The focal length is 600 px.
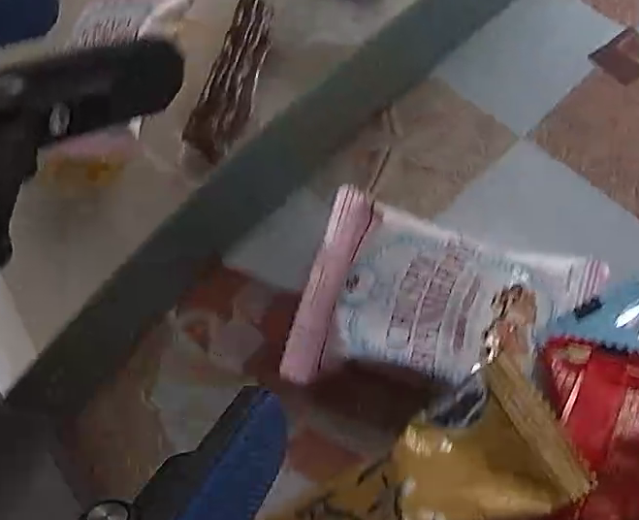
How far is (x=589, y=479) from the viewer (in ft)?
0.386

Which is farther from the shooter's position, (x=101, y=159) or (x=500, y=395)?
(x=101, y=159)

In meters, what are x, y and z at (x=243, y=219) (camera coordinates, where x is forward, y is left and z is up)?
(0.191, 0.024, 0.012)

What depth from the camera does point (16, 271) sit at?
22.3cm

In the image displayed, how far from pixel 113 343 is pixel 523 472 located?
0.127 m

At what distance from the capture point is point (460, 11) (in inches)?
7.39

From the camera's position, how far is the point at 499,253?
0.509 ft

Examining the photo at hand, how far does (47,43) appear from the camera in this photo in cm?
27.5

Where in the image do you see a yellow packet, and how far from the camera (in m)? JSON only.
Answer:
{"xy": [420, 502], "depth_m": 0.128}

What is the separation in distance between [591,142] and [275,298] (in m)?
0.113

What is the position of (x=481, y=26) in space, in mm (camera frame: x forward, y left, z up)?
(204, -57, 87)

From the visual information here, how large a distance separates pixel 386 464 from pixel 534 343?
5.0 cm

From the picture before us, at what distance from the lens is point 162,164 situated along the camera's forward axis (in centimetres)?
21.7

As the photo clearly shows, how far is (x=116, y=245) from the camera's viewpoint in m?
0.210

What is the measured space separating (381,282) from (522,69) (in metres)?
0.096

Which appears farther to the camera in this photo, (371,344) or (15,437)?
(15,437)

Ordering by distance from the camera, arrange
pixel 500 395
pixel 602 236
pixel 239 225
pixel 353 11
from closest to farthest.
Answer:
1. pixel 500 395
2. pixel 602 236
3. pixel 239 225
4. pixel 353 11

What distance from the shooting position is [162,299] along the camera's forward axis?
0.186 metres
